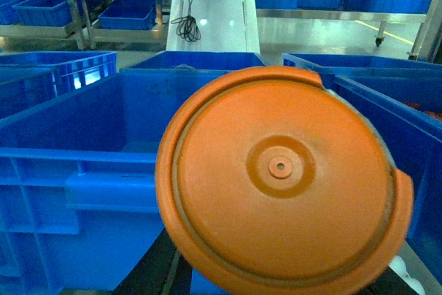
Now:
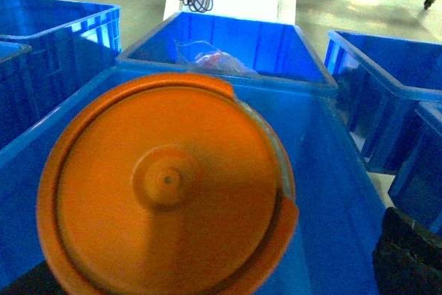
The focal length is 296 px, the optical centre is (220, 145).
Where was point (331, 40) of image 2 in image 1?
[284, 59]
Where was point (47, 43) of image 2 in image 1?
[67, 71]
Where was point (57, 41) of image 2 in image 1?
[73, 71]
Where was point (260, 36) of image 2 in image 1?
[229, 63]
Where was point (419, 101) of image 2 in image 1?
[334, 75]
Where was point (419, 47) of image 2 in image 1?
[354, 59]
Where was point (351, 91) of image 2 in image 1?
hidden
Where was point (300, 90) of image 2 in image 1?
hidden
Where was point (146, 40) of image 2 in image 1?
[140, 62]
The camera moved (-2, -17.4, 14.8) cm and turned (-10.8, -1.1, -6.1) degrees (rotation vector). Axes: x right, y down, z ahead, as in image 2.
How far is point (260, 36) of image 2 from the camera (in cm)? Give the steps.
Match in image 1: (229, 63)
Lens distortion: small
Without the rotation = (229, 63) rotated by (10.8, 1.1, 6.1) degrees = (248, 1)
Disparity in y = 1 − 36 = -35 px
Pixels from centre = 1 − 145 = -144 px
Depth = (focal length × move down − pixels from centre × move ahead) / disparity = (296 × (-17.4) − (-144) × 14.8) / (-35) = (-5150.4 − (-2131.2)) / (-35) = -3019.2 / (-35) = 86.3 cm
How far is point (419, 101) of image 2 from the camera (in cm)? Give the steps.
Match in image 1: (334, 75)
Lens distortion: small
Without the rotation = (334, 75) rotated by (10.8, 1.1, 6.1) degrees = (358, 26)
Disparity in y = 26 − 101 = -75 px
Pixels from centre = 26 − 145 = -119 px
Depth = (focal length × move down − pixels from centre × move ahead) / disparity = (296 × (-17.4) − (-119) × 14.8) / (-75) = (-5150.4 − (-1761.2)) / (-75) = -3389.2 / (-75) = 45.2 cm
